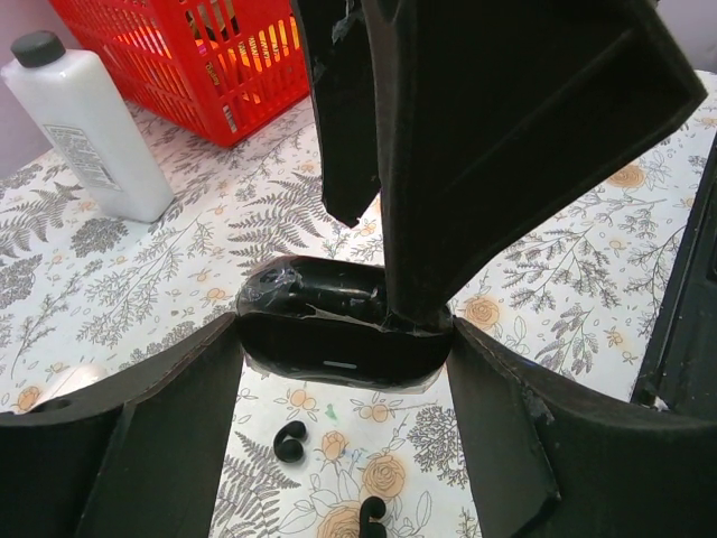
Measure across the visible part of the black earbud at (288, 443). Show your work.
Real size ≈ 2.6 cm
Edge pixels: (285, 462), (293, 421)
Size in the image = √((293 - 285)² + (462 - 421)²) = 42 px
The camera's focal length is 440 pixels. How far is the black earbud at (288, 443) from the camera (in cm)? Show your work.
Depth = focal length · real size / size in the image = 440 · 2.6 / 42 = 27.2 cm
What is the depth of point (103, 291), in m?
0.409
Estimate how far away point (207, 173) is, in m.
0.506
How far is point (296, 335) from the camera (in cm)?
12.8
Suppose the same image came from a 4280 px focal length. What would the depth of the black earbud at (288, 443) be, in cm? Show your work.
Depth = focal length · real size / size in the image = 4280 · 2.6 / 42 = 265.0 cm
